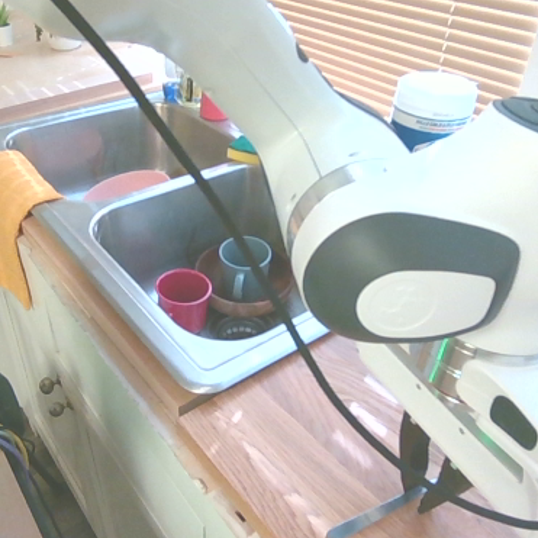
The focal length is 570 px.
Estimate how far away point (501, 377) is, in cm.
33.5
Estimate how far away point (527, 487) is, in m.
0.353
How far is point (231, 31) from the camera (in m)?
0.318
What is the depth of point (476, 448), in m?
0.387
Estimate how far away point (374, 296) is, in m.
0.289
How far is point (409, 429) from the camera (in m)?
0.466
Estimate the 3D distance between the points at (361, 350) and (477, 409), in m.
0.143
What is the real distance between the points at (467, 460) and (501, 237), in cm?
19.3
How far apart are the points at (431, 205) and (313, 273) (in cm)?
6.7
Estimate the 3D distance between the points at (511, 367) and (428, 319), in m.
0.083
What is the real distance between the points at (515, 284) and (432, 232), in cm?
6.7
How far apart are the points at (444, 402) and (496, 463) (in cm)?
5.1
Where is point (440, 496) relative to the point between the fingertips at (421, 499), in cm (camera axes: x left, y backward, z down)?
0.1, 4.4, -2.1
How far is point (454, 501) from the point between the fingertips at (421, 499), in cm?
5.2
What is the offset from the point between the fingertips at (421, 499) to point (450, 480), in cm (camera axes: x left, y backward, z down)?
0.0, 6.0, -3.9
